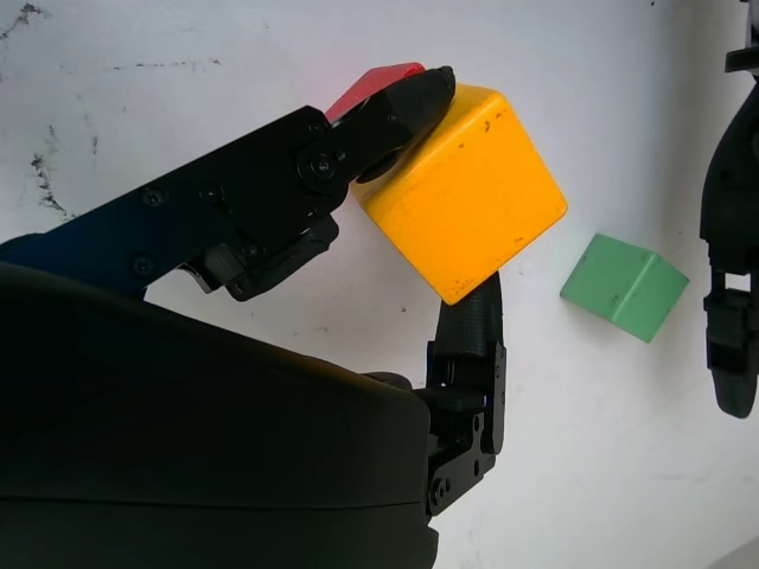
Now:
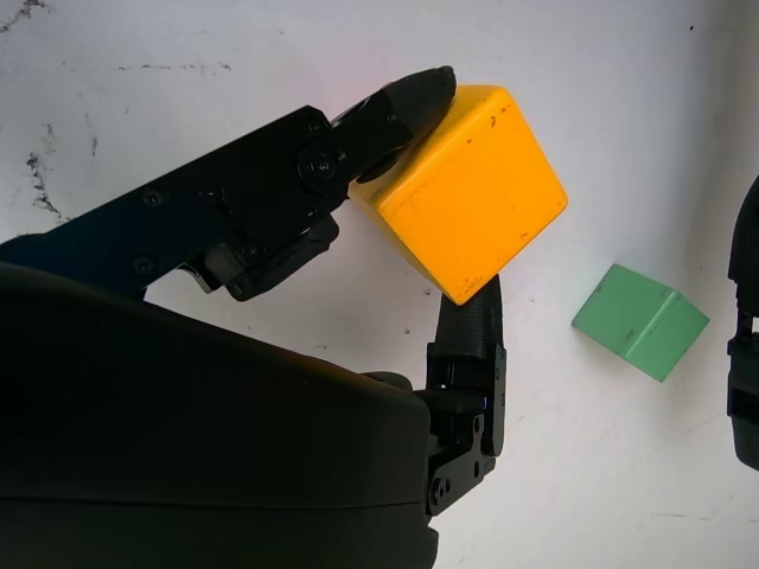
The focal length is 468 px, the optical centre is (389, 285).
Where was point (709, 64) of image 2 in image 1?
[672, 37]
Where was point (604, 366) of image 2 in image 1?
[594, 334]
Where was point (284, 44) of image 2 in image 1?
[269, 38]
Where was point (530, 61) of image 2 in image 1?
[503, 42]
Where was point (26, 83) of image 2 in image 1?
[27, 87]
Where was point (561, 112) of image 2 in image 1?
[536, 89]
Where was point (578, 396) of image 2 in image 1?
[571, 364]
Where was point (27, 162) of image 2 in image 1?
[32, 163]
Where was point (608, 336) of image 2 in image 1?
[596, 301]
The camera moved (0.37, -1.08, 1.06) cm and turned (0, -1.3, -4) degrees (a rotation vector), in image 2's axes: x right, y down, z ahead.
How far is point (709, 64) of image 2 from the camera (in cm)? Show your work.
In image 1: (672, 37)
Lens distortion: small
With the camera's turn undone = (672, 37) rotated by (0, 1.3, 4) degrees = (704, 54)
Parallax in y = 54 − 64 = -10 px
Pixels from centre = 54 − 285 = -231 px
Depth = (focal length × move down − pixels from centre × move ahead) ÷ parallax = (468 × (-1.08) − (-231) × 1.06) ÷ (-10) = (-505.44 − (-244.86)) ÷ (-10) = -260.58 ÷ (-10) = 26.1 cm
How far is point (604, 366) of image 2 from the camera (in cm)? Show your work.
In image 1: (594, 334)
Lens distortion: small
With the camera's turn undone = (594, 334) rotated by (0, 1.3, 4) degrees = (603, 349)
Parallax in y = 349 − 366 = -17 px
Pixels from centre = 349 − 285 = 64 px
Depth = (focal length × move down − pixels from centre × move ahead) ÷ parallax = (468 × (-1.08) − 64 × 1.06) ÷ (-17) = (-505.44 − 67.84) ÷ (-17) = -573.28 ÷ (-17) = 33.7 cm
